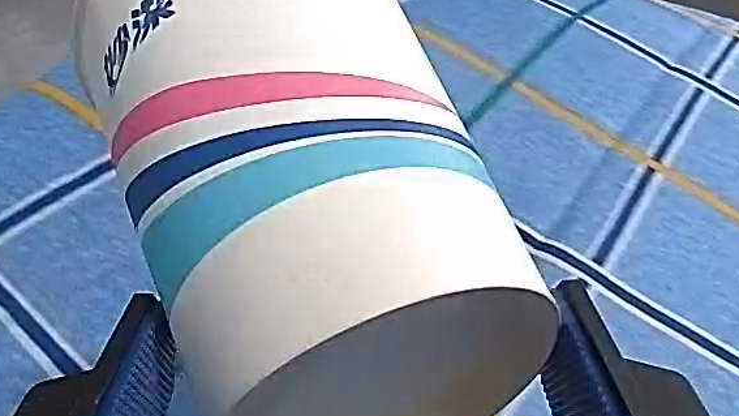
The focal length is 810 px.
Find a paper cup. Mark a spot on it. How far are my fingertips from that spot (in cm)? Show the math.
Where the fingertips would meet: pixel (355, 324), depth: about 12.9 cm
Paper cup: pixel (347, 279), depth: about 9.3 cm
Ahead = object depth - fingertip depth = 9.3 - 12.9 = -3.6 cm
Right of the fingertips: about -0.1 cm
Down from the fingertips: about -1.6 cm
Total distance = sqrt(ahead^2 + right^2 + down^2) = sqrt((-3.6)^2 + (-0.1)^2 + (-1.6)^2) = 3.9 cm
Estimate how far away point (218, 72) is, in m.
0.113
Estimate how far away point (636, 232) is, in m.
0.311
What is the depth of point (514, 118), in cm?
36.2
